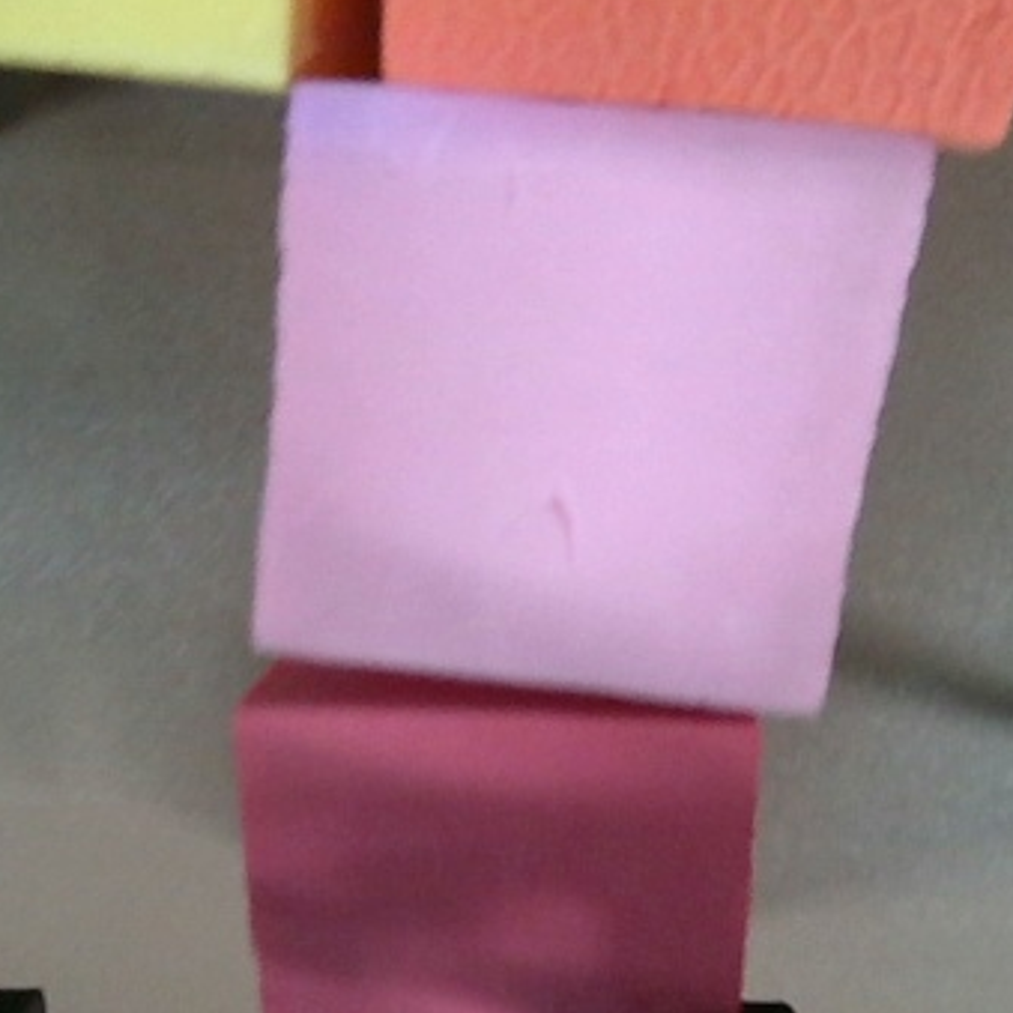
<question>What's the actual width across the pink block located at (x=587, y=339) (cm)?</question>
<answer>6.1 centimetres.</answer>
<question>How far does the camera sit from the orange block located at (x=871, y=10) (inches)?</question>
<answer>4.0 inches.</answer>
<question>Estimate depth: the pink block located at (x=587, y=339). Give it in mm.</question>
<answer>116 millimetres.</answer>
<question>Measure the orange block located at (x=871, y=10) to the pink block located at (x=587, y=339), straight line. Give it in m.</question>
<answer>0.038 metres.</answer>
